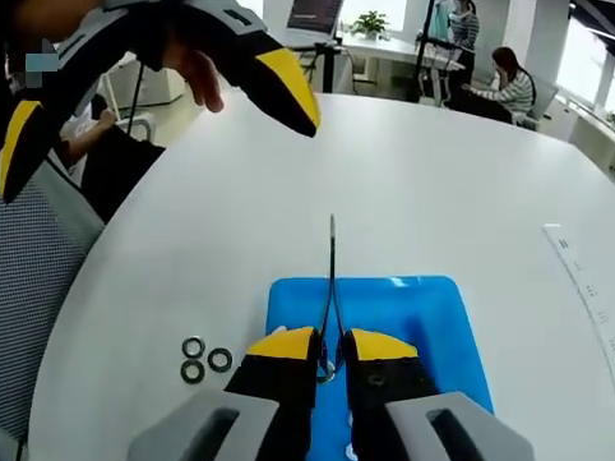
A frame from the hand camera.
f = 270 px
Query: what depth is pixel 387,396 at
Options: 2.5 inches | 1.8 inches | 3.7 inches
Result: 2.5 inches
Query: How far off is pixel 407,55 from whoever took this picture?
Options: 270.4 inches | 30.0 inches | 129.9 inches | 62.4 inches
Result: 62.4 inches
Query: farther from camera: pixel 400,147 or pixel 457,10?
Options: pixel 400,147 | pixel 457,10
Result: pixel 457,10
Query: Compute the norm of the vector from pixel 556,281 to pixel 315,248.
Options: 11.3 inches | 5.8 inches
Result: 11.3 inches
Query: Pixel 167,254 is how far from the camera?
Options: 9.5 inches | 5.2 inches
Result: 9.5 inches
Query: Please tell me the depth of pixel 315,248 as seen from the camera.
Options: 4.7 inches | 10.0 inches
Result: 10.0 inches
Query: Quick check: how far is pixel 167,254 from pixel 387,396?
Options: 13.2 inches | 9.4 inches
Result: 9.4 inches
